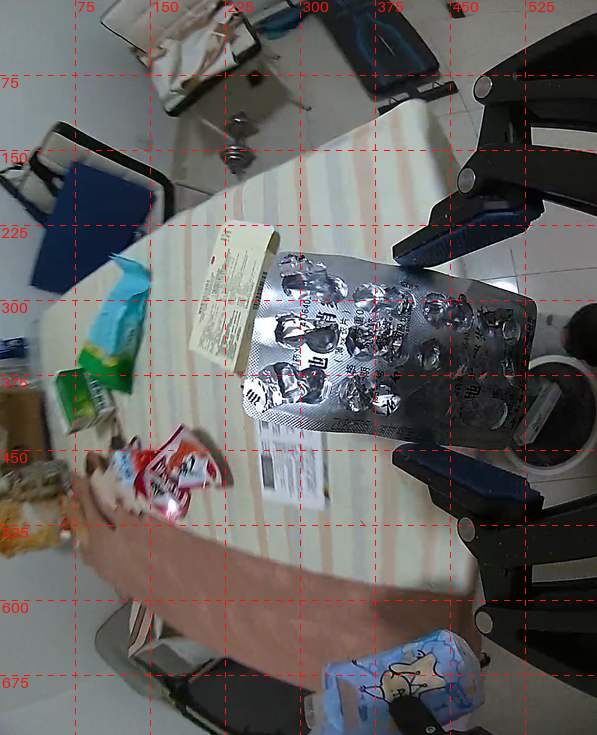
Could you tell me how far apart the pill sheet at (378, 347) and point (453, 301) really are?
Around 3.1 centimeters.
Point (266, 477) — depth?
Approximately 33.5 centimeters.
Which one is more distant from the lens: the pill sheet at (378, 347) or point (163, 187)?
Point (163, 187) is more distant.
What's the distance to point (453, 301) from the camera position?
Estimated at 10.6 centimeters.
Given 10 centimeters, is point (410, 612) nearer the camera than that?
No
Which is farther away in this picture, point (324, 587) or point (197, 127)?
Point (197, 127) is further.
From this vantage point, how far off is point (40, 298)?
88.0 centimeters or so.
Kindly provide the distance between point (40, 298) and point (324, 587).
It comes to 115.6 centimeters.
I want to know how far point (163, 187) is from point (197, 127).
My estimate is 90.9 centimeters.
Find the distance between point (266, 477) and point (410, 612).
Close to 20.8 centimeters.
